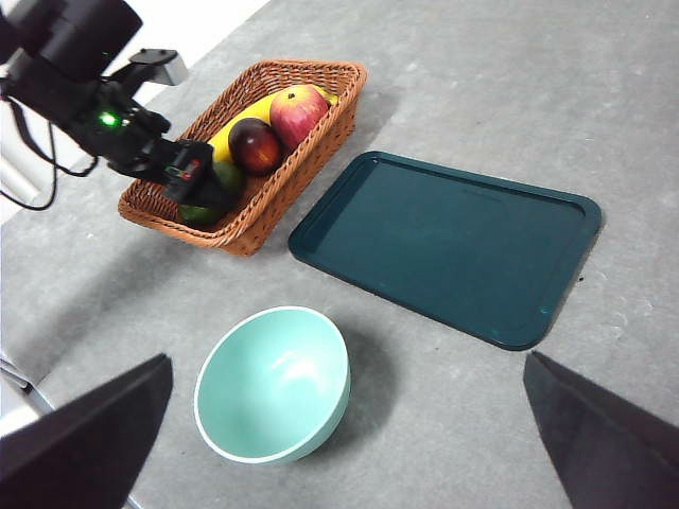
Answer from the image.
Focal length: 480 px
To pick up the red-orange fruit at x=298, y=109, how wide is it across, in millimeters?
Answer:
67
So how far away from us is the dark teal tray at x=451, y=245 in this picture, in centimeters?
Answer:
44.1
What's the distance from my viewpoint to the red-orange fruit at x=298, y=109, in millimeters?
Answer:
533
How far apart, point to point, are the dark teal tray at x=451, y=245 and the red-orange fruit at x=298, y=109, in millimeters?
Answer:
233
